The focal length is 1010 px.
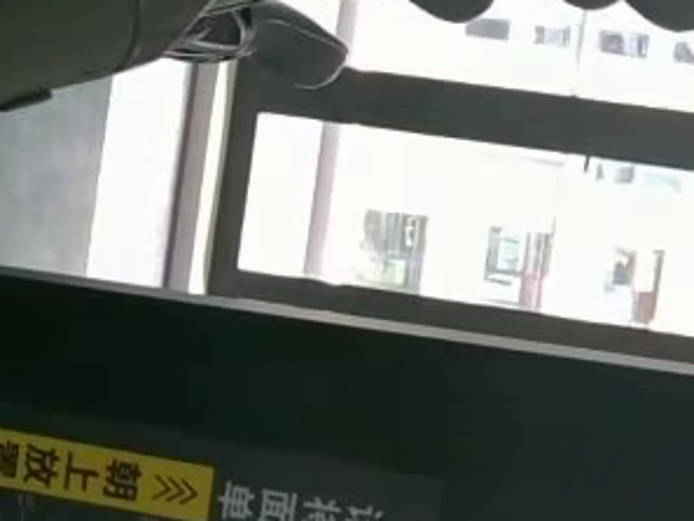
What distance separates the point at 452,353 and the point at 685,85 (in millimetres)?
2251

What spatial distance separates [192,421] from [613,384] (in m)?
0.155

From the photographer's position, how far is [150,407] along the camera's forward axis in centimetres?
38.6

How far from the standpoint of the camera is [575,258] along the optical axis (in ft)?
8.226

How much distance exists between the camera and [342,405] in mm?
369

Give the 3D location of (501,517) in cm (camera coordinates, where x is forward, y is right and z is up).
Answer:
(35.6, 5.6, -9.2)

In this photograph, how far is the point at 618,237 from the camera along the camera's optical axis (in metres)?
2.475

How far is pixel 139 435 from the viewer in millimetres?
388

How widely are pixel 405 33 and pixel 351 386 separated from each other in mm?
2361

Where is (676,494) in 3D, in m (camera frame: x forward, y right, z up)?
(0.342, 0.116, -0.082)

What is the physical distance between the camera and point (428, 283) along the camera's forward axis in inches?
103.04

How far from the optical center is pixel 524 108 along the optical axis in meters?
2.515

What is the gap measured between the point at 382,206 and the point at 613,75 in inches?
26.74

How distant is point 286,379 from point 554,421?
0.099 metres

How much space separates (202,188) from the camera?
268.9cm

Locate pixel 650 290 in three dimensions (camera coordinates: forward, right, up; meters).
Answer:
(2.460, 0.766, -0.076)

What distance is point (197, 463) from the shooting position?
15.05 inches

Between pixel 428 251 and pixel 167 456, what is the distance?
2247 millimetres
